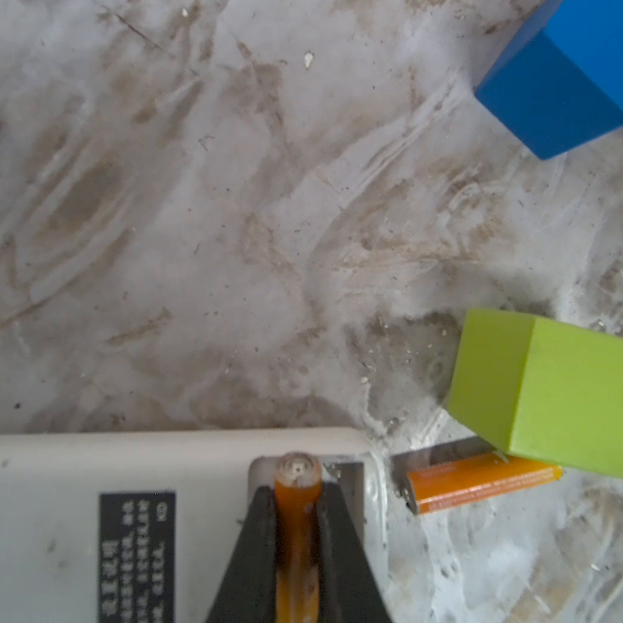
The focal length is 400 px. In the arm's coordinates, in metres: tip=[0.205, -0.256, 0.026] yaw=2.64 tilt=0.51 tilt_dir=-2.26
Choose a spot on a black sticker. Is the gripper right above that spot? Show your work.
Black sticker: pixel (137, 551)
Spot straight below the gripper: (289, 515)
Error right in the picture ≈ -0.035 m
Error up in the picture ≈ -0.008 m
Picture right, in the arm's axes = (cos(yaw), sin(yaw)) = (cos(2.64), sin(2.64)) = (-0.877, 0.481)
Picture up, in the arm's axes = (-sin(yaw), cos(yaw)) = (-0.481, -0.877)
Move = error right · picture right + error up · picture up = -0.035 · (-0.877, 0.481) + (-0.008) · (-0.481, -0.877) = (0.035, -0.010) m
Goal = tip + move = (0.205, -0.256) + (0.035, -0.010) = (0.240, -0.266) m
Length of the move = √(0.035² + (-0.010)²) = 0.036 m
Lined up (within 0.02 m)? 0.036 ≥ 0.02, so no
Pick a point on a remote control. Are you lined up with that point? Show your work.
Remote control: pixel (6, 526)
Spot straight below the gripper: (289, 515)
Error right in the picture ≈ -0.064 m
Error up in the picture ≈ -0.001 m
Picture right, in the arm's axes = (cos(yaw), sin(yaw)) = (cos(2.64), sin(2.64)) = (-0.877, 0.481)
Picture up, in the arm's axes = (-sin(yaw), cos(yaw)) = (-0.481, -0.877)
Move = error right · picture right + error up · picture up = -0.064 · (-0.877, 0.481) + (-0.001) · (-0.481, -0.877) = (0.057, -0.030) m
Goal = tip + move = (0.205, -0.256) + (0.057, -0.030) = (0.262, -0.286) m
Length of the move = √(0.057² + (-0.030)²) = 0.064 m
Lined up (within 0.02 m)? 0.064 ≥ 0.02, so no
